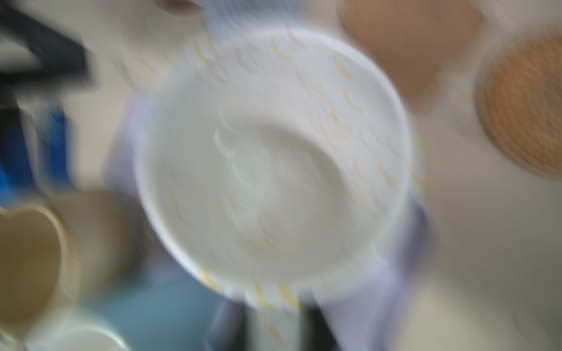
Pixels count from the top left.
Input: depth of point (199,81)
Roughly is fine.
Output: Measured from the camera, point (199,81) is 8 cm away.
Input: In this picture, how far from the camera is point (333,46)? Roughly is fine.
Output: The camera sees point (333,46) at a depth of 7 cm.
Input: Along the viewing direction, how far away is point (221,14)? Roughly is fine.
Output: Looking through the camera, point (221,14) is about 21 cm away.
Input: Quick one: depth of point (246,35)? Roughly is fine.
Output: The picture puts point (246,35) at a depth of 7 cm.
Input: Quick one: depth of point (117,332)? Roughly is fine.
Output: In this image, the depth of point (117,332) is roughly 10 cm.
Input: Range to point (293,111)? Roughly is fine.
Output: Judging by eye, point (293,111) is 11 cm from the camera.
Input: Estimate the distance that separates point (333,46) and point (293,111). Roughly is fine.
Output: The real-world distance between point (333,46) and point (293,111) is approximately 4 cm.
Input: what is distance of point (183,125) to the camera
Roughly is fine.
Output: The range from the camera to point (183,125) is 8 cm.
